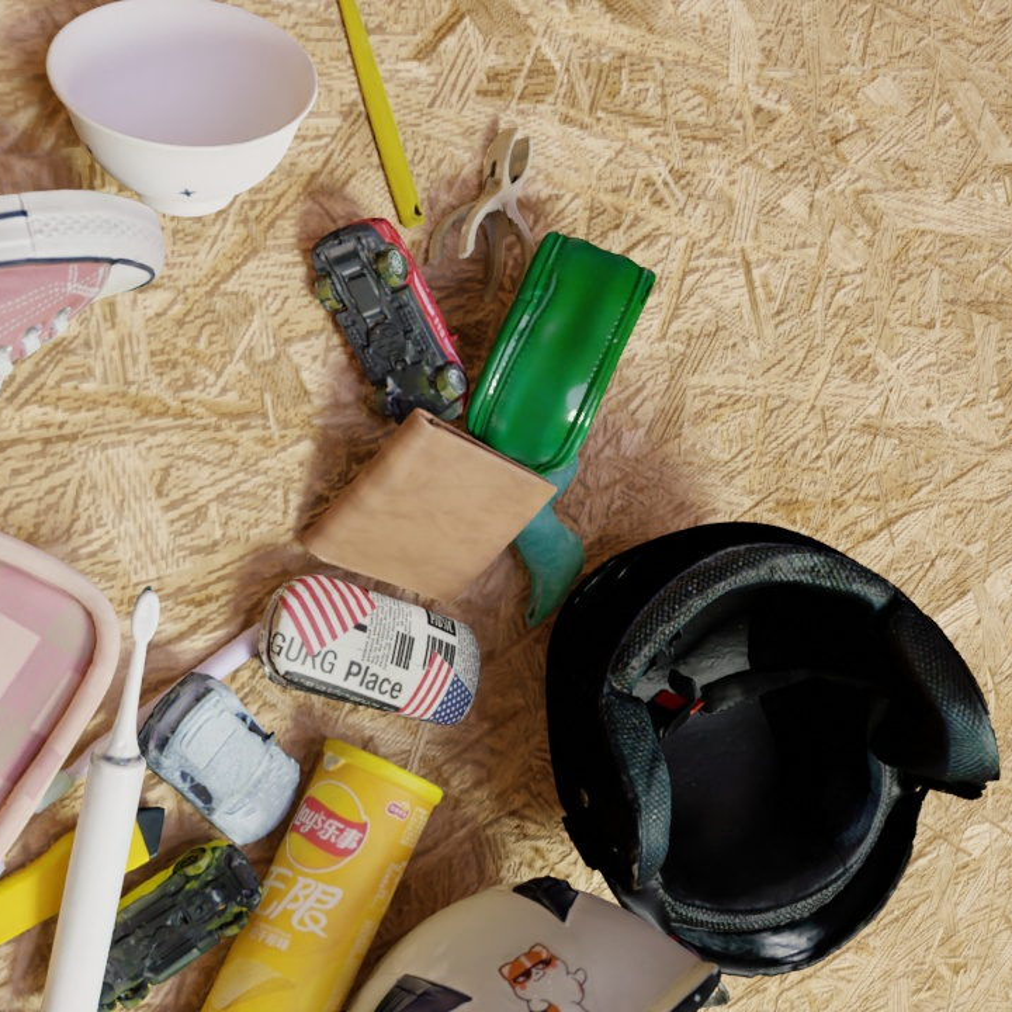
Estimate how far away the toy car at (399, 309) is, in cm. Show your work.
Opposite edges: (341, 226), (449, 422)
Physical span ≈ 12.1 cm
Apparent span = √((449 − 341)² + (422 − 226)²) = 224 px
Focal length ≈ 1290 px
Distance from the camera = focal length × physical span ÷ apparent span = 1290 × 12.1 ÷ 224 = 69.7 cm
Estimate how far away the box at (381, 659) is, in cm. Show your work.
Opposite edges: (261, 621), (479, 678)
Physical span ≈ 12.6 cm
Apparent span = √((479 − 261)² + (678 − 621)²) = 225 px
Distance from the camera = focal length × physical span ÷ apparent span = 1290 × 12.6 ÷ 225 = 72.2 cm
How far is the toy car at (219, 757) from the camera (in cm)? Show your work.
Opposite edges: (157, 700), (287, 813)
Physical span ≈ 8.8 cm
Apparent span = √((287 − 157)² + (813 − 700)²) = 172 px
Distance from the camera = focal length × physical span ÷ apparent span = 1290 × 8.8 ÷ 172 = 66.0 cm
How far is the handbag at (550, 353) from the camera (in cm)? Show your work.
Opposite edges: (601, 248), (508, 457)
Physical span ≈ 13.2 cm
Apparent span = √((601 − 508)² + (457 − 248)²) = 229 px
Distance from the camera = focal length × physical span ÷ apparent span = 1290 × 13.2 ÷ 229 = 74.4 cm
